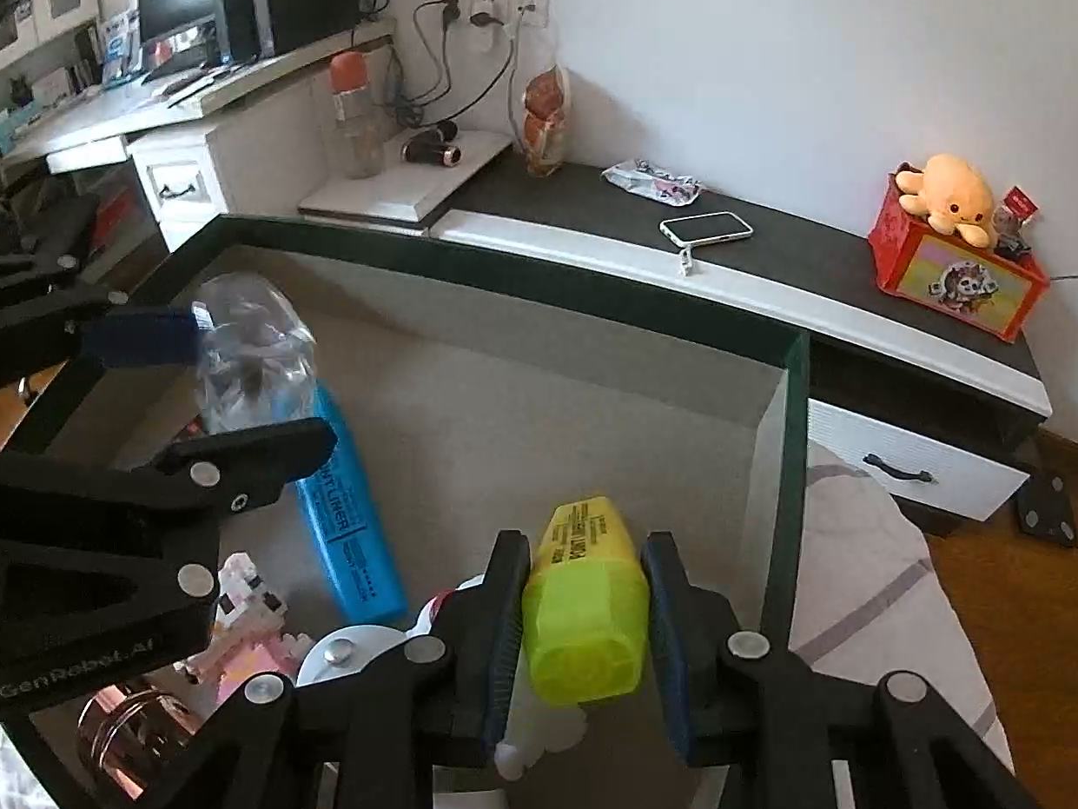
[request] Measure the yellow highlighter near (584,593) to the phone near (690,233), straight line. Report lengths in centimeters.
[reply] 86.8 centimeters.
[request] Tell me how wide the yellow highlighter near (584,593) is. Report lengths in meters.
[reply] 0.024 meters.
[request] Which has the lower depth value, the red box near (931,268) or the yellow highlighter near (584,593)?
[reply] The yellow highlighter.
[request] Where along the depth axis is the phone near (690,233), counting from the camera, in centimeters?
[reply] 86.8 centimeters.
